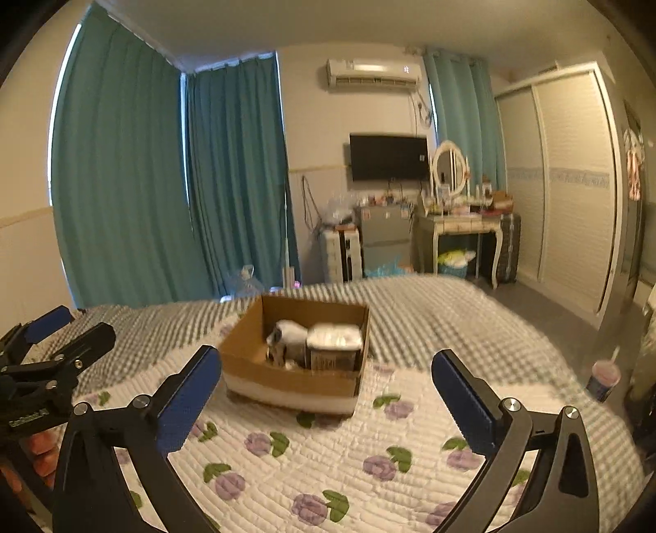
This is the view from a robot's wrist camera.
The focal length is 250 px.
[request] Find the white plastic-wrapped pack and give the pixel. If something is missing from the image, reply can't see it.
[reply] x=334, y=340
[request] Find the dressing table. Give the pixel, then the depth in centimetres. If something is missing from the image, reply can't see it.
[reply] x=459, y=230, 187 cm
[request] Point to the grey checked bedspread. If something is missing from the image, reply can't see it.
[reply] x=451, y=312
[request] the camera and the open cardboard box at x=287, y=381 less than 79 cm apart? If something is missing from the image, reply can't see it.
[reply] Yes.
